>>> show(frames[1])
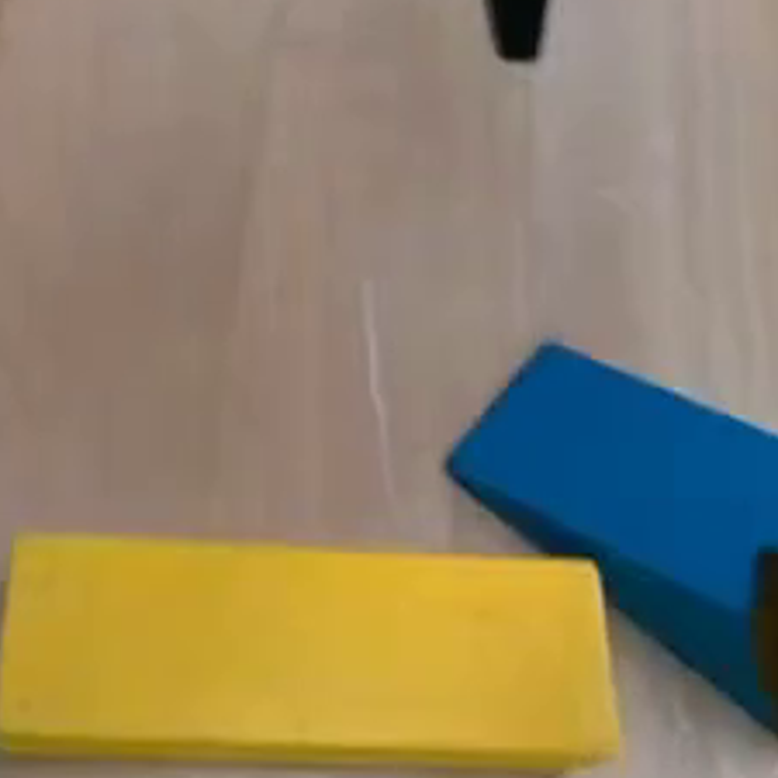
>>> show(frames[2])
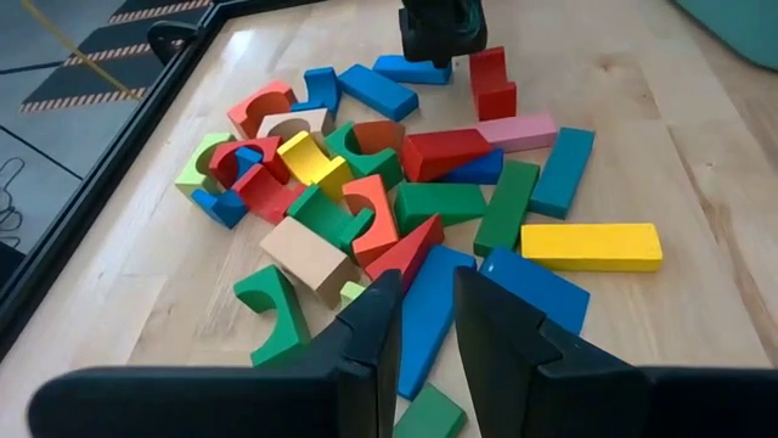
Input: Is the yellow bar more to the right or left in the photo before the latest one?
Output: left
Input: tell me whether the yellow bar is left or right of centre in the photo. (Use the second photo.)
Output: right
